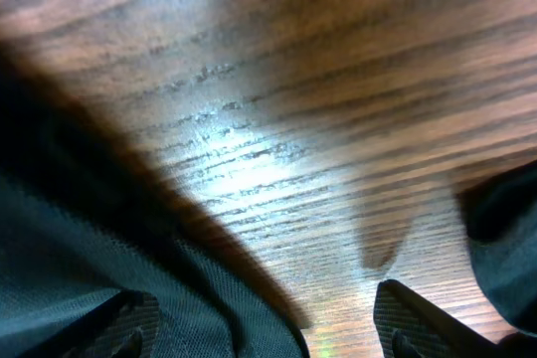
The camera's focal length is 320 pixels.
How does the arm need to move the fingertips, in the gripper frame, to reach the black fabric at pixel (67, 238), in m? Answer: 0.046 m to the left, 0.027 m up, 0.010 m back
